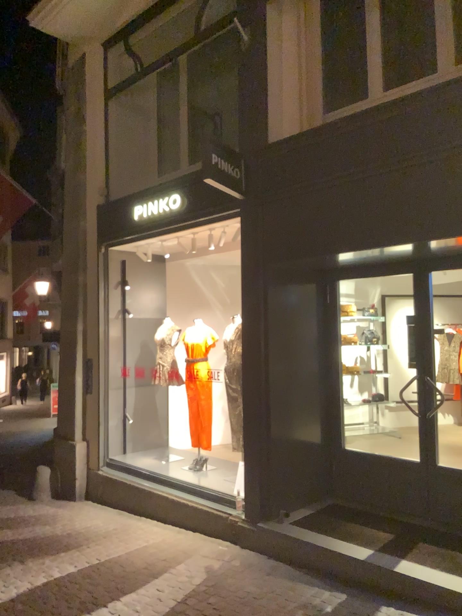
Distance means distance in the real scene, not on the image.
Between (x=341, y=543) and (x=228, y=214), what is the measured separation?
2.90m

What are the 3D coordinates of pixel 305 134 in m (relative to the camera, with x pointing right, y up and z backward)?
(0.62, 1.37, -4.25)

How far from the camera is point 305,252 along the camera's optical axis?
4285 mm

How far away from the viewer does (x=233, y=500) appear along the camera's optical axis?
189 inches

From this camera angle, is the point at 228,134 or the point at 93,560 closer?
the point at 93,560

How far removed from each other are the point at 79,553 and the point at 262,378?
88.0 inches

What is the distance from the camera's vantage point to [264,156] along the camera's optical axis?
455cm

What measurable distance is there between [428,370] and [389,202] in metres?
1.63

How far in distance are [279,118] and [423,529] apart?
3.74 meters

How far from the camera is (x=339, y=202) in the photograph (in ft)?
13.2

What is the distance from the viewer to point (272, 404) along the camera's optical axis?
4496 mm

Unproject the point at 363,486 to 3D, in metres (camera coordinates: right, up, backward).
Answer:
(1.24, -1.72, -4.80)

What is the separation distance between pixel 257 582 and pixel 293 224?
279 centimetres

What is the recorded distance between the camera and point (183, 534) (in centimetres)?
492

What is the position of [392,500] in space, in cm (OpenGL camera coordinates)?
(144, -177, -459)

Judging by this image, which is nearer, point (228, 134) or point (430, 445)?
point (430, 445)

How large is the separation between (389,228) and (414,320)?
112 centimetres

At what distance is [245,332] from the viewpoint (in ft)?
15.0

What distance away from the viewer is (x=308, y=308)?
4.91 metres

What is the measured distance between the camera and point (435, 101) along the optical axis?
3.51m
